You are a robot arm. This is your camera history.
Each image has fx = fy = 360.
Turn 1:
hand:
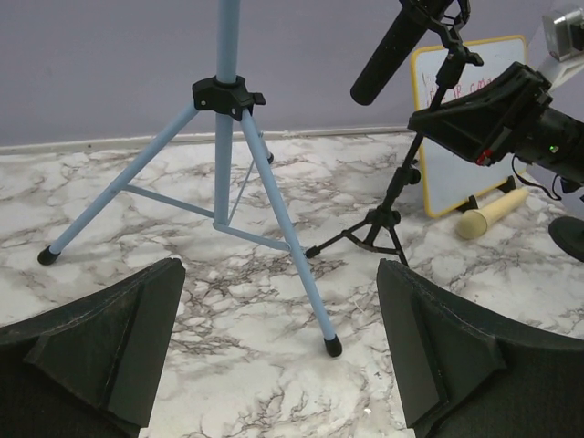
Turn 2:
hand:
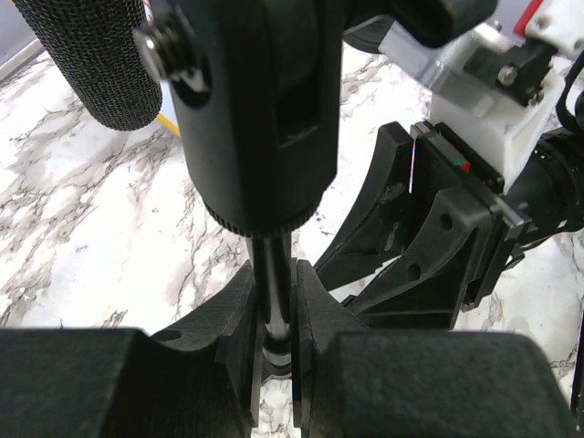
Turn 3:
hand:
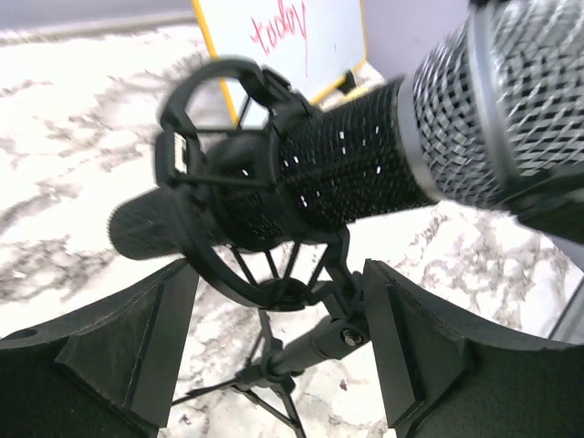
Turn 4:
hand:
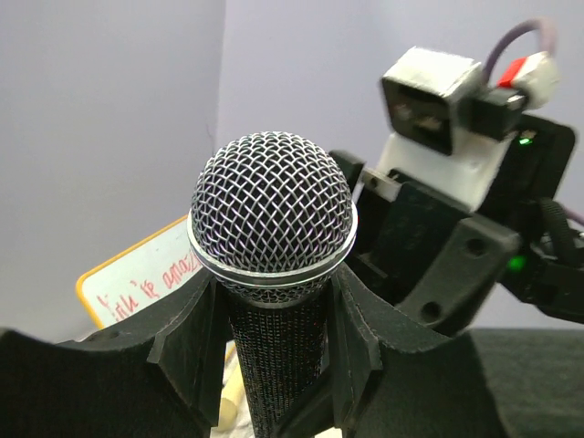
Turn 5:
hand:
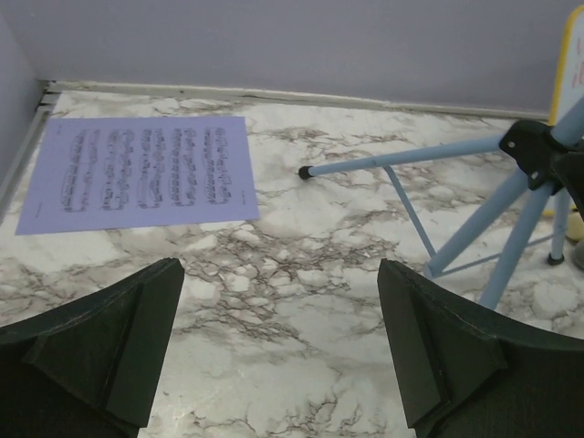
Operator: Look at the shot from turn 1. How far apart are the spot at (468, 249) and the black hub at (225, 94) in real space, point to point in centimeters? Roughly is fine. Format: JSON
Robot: {"answer_cm": 49}
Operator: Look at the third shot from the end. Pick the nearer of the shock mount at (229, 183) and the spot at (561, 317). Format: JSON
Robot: {"answer": "shock mount at (229, 183)"}
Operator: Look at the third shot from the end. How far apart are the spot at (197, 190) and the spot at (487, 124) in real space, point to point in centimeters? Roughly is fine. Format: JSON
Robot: {"answer_cm": 10}
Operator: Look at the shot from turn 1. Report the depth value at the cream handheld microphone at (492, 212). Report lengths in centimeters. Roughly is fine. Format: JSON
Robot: {"answer_cm": 64}
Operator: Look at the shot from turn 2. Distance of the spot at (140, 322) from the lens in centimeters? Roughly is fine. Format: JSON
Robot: {"answer_cm": 32}
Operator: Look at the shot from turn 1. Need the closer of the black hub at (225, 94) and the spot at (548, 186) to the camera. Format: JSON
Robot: {"answer": "black hub at (225, 94)"}
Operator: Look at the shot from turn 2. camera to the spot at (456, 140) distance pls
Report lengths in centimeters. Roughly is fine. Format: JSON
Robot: {"answer_cm": 17}
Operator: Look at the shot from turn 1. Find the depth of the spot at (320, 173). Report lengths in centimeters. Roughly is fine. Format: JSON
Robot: {"answer_cm": 69}
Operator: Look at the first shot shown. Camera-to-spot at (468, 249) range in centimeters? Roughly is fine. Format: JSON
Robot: {"answer_cm": 62}
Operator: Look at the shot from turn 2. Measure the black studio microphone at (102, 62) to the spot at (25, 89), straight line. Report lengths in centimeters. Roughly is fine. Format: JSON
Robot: {"answer_cm": 43}
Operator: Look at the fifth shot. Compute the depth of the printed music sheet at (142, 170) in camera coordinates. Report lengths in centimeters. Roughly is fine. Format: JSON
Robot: {"answer_cm": 51}
